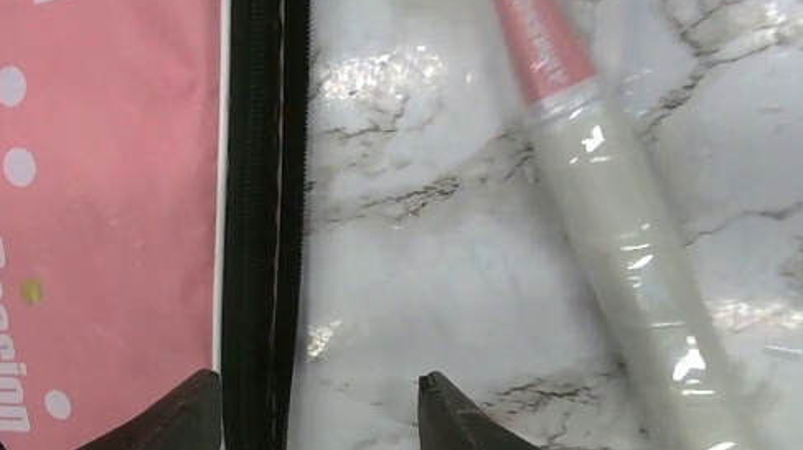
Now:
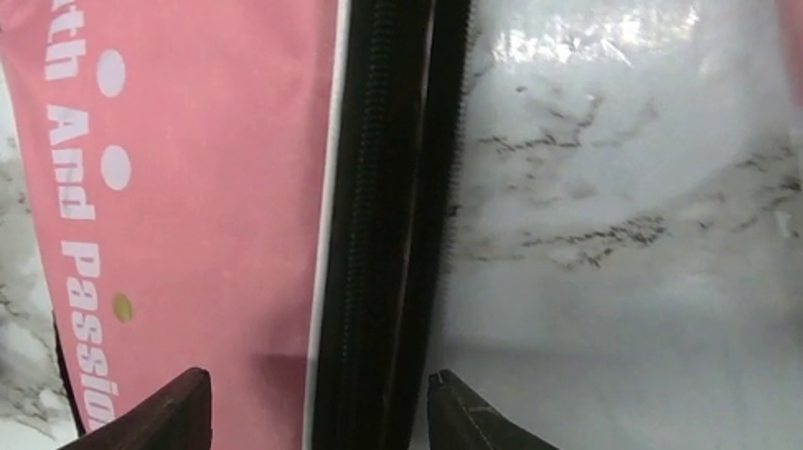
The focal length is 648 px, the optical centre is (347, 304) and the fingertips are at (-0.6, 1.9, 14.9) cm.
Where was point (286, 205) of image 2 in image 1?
[188, 182]
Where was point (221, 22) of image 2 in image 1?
[121, 42]
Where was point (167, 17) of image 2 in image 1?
[67, 39]
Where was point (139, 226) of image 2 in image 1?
[46, 216]
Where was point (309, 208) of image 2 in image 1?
[206, 188]
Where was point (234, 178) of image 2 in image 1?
[140, 166]
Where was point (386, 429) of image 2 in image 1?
[272, 367]
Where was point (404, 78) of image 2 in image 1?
[272, 83]
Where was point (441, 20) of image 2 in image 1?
[288, 45]
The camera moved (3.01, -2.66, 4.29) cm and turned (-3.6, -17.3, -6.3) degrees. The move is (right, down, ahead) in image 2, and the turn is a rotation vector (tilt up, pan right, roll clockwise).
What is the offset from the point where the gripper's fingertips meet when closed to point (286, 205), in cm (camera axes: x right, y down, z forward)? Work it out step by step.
Match in image 1: (188, 182)
Lens distortion: small
With the camera's turn undone = (188, 182) rotated by (3.6, 17.3, 6.3) degrees = (402, 137)
Parallax in x = 402 - 286 = 116 px
Pixels from centre = 402 - 347 = 55 px
Depth = (focal length * move right - pixels from centre * move ahead) / parallax = (648 * 3.01 - 55 * 4.29) / 116 = (1950.48 - 235.95) / 116 = 1714.53 / 116 = 14.8 cm
Right of the camera = (x - centre x) * depth / focal length = (286 - 347) * 14.8 / 648 = -1.4 cm
Down from the camera = (y - centre y) * depth / focal length = (205 - 304) * 14.8 / 648 = -2.3 cm
From the fingertips = (right, down, depth) - fingertips = (-1.4, -2.3, 14.8) - (-0.6, 1.9, 14.9) = (-0.8, -4.2, -0.1) cm
Between the fingers? no
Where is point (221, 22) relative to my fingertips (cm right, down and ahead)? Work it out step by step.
Match in image 1: (121, 42)
Lens distortion: small
With the camera's turn undone = (121, 42) rotated by (3.6, 17.3, 6.3) degrees = (353, -5)
Parallax in x = 353 - 221 = 132 px
Pixels from centre = 353 - 347 = 6 px
Depth = (focal length * move right - pixels from centre * move ahead) / parallax = (648 * 3.01 - 6 * 4.29) / 132 = (1950.48 - 25.74) / 132 = 1924.74 / 132 = 14.6 cm
Right of the camera = (x - centre x) * depth / focal length = (221 - 347) * 14.6 / 648 = -2.8 cm
Down from the camera = (y - centre y) * depth / focal length = (22 - 304) * 14.6 / 648 = -6.4 cm
From the fingertips = (right, down, depth) - fingertips = (-2.8, -6.4, 14.6) - (-0.6, 1.9, 14.9) = (-2.2, -8.3, -0.3) cm
Between the fingers? no
